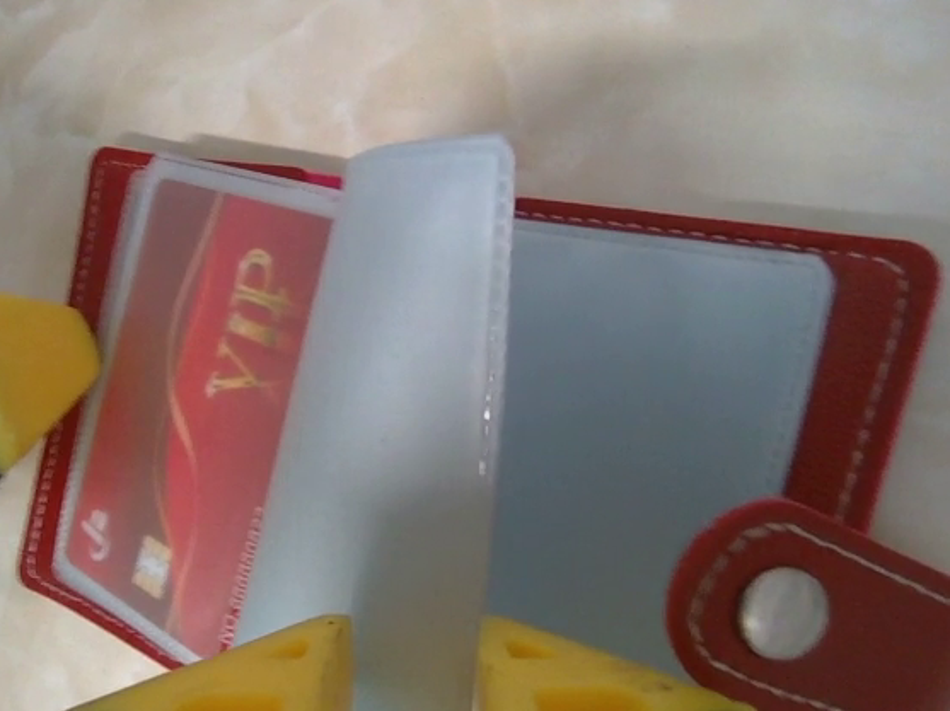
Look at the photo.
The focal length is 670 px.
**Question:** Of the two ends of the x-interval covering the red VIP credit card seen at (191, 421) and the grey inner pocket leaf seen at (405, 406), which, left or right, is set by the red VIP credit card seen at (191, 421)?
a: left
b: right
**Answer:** a

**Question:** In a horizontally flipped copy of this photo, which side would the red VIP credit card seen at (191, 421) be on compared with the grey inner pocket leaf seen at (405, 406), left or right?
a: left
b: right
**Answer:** b

